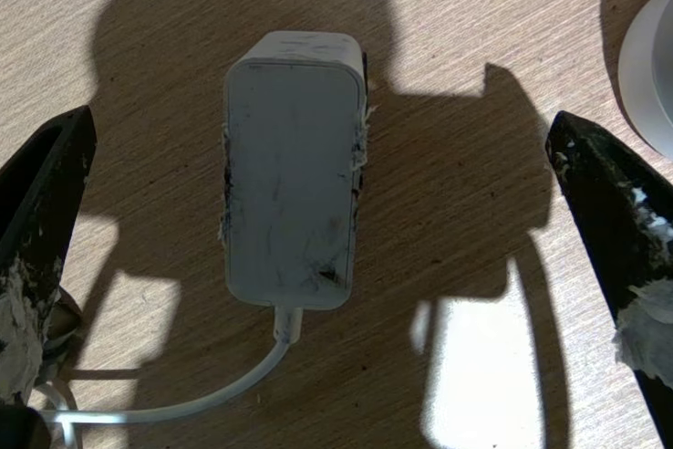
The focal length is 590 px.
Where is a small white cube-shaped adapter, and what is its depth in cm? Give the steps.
Position in the image: (295, 85)
Edges: (226, 167), (360, 172)
Span in pixels = √((360 - 226)² + (172 - 167)²) = 134 px
Real span ≈ 2.7 cm
Depth = focal length × real span / span in pixels = 590 × 2.7 / 134 = 11.9 cm
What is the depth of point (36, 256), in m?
0.09
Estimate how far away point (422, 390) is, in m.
0.17
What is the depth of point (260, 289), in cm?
12.7
